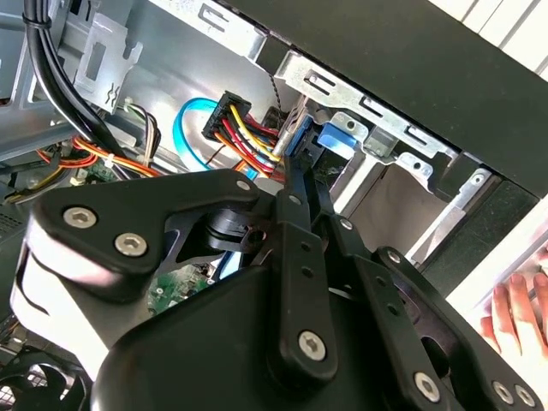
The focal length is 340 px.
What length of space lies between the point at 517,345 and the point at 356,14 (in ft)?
1.185

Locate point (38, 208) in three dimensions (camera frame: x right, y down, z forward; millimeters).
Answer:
(-47, 1, 68)

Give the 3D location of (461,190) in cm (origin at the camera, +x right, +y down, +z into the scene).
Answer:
(8.2, -0.6, 14.7)

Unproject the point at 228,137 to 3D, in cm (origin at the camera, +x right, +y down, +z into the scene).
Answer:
(-2.2, -3.3, 16.9)

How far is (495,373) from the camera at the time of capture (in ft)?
0.267

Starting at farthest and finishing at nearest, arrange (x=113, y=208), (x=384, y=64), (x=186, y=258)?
1. (x=384, y=64)
2. (x=186, y=258)
3. (x=113, y=208)

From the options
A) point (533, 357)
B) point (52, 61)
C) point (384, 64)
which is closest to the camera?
point (384, 64)

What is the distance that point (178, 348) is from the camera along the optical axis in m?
0.059

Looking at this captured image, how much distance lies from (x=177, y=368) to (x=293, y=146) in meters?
0.126

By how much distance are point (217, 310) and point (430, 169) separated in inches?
4.82

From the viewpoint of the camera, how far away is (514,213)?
0.143m

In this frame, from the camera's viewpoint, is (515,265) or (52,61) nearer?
(52,61)

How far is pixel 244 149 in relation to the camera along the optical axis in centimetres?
17.1

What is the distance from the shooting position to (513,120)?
0.129 m

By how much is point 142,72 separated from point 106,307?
28.2cm

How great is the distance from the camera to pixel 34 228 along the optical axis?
6.6cm

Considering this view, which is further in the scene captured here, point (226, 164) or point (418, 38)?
point (226, 164)

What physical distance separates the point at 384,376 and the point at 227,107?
12.9 centimetres

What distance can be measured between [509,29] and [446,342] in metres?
0.289

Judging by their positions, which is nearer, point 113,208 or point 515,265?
point 113,208

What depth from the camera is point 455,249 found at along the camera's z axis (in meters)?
0.151

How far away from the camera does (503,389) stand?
0.078 metres

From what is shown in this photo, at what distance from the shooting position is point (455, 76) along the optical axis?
0.411 feet
